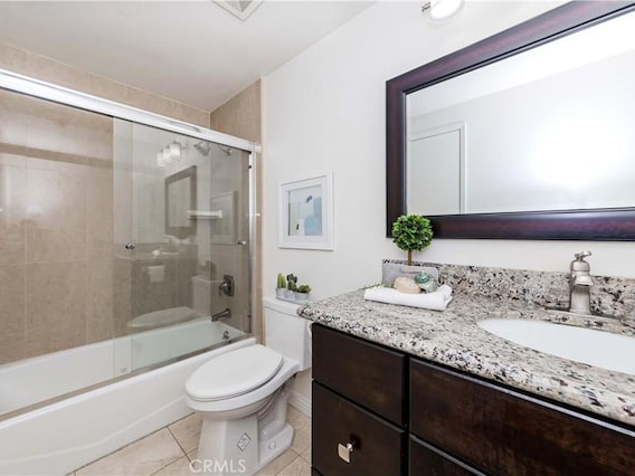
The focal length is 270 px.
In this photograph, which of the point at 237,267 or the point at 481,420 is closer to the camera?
the point at 481,420

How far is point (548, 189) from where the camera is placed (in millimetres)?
922

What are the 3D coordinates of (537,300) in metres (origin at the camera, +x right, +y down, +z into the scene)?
(0.70, 0.20, 0.91)

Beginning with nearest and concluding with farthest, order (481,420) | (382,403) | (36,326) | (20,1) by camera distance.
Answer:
1. (481,420)
2. (382,403)
3. (20,1)
4. (36,326)

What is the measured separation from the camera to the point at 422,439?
611mm

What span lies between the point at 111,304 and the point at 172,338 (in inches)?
22.1

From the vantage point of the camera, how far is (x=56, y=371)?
5.40ft

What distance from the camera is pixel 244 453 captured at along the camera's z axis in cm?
125

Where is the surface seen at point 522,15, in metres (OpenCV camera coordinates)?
(0.70, -0.76, 0.97)

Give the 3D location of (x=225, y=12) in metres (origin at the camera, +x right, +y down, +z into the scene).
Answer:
(-0.49, -1.18, 1.39)

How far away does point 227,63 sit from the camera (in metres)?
1.81

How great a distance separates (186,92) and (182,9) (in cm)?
91

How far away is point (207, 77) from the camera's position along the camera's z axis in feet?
6.45

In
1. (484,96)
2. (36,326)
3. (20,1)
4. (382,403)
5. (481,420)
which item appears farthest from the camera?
(36,326)

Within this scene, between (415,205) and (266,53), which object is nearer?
(415,205)

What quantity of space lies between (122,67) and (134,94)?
0.29m

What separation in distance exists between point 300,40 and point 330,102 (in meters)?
0.44

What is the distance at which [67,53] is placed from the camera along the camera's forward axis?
1.64 m

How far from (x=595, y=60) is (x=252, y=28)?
4.97 feet

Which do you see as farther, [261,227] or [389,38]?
[261,227]

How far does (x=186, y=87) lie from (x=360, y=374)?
2397mm

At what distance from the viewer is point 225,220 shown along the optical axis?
2.10m

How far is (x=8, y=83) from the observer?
109 cm
